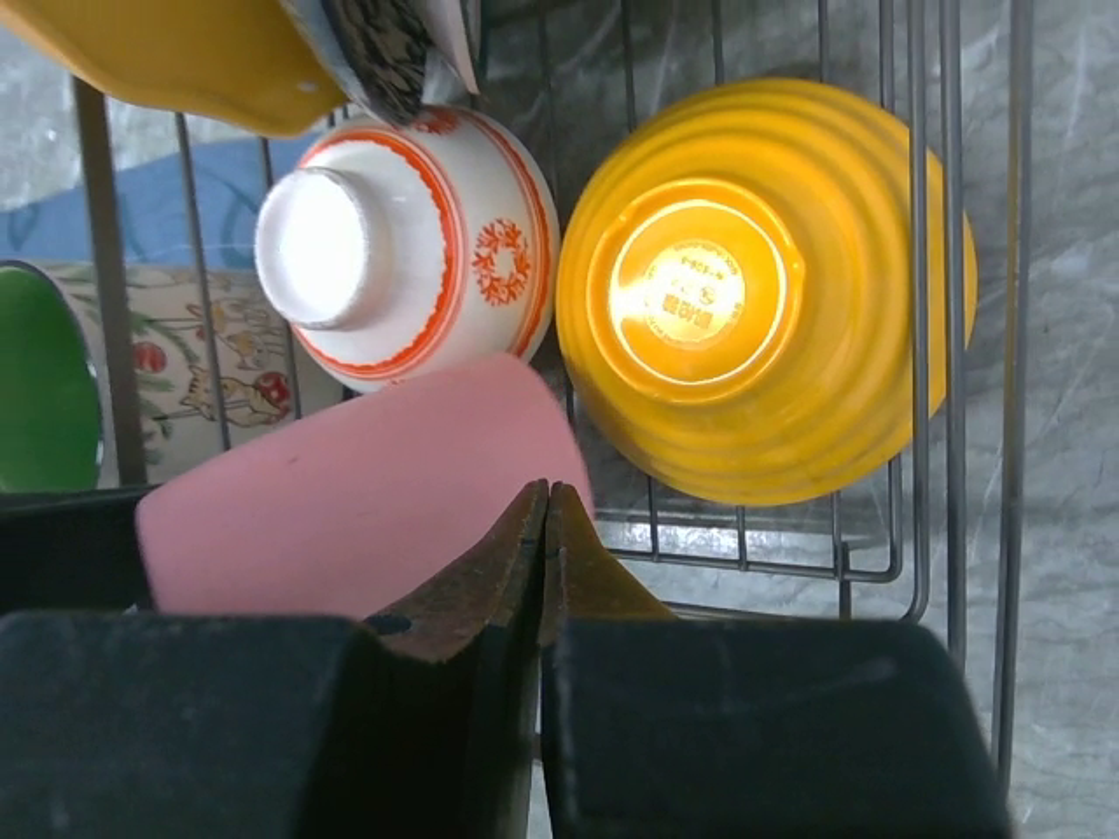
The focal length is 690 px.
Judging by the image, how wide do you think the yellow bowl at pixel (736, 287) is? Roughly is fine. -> Approx. 4 inches.
